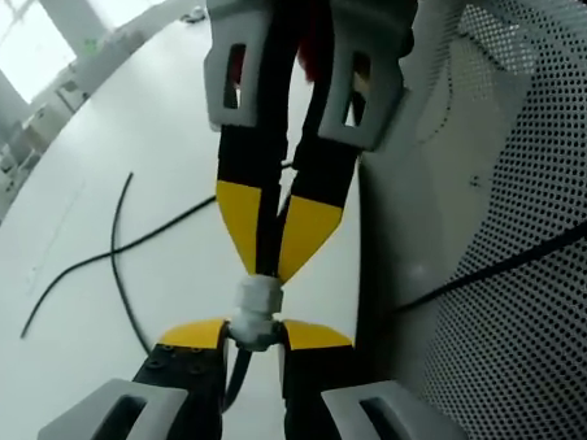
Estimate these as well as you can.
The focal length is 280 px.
1. Identify whichever of the gland at 255,305 and the point at 31,69 lies farther from the camera. Use a full sentence.
Of the gland at 255,305 and the point at 31,69, the one sitting further away is the point at 31,69.
2. From where this photo was taken, how far away is the point at 153,321? Measure in meters. Use a full sentence.
The point at 153,321 has a depth from the camera of 0.261 m.
3. Give me the range from the camera to the point at 247,291. Measure in meters. Use a full sentence.
The point at 247,291 is at a depth of 0.107 m.
